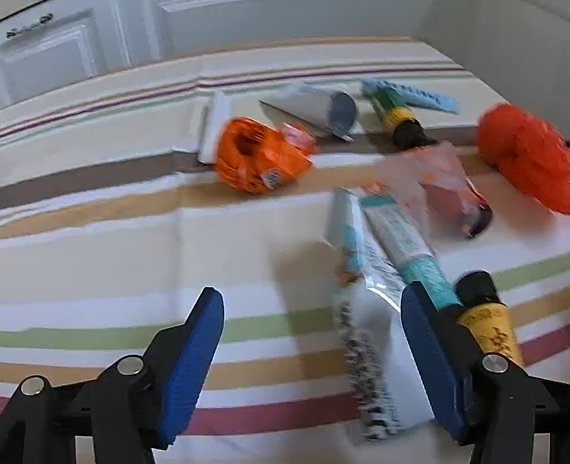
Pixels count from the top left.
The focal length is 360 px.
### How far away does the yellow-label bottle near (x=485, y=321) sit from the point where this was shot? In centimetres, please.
12.0 centimetres.

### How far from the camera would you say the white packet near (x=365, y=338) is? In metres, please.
0.123 metres.

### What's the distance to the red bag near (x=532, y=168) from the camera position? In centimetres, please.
17.2 centimetres.

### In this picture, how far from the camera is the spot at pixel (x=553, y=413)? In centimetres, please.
5.9 centimetres.

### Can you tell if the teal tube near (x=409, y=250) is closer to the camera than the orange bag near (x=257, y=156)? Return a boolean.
True

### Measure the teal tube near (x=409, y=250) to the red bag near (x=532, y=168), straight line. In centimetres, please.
9.9 centimetres.

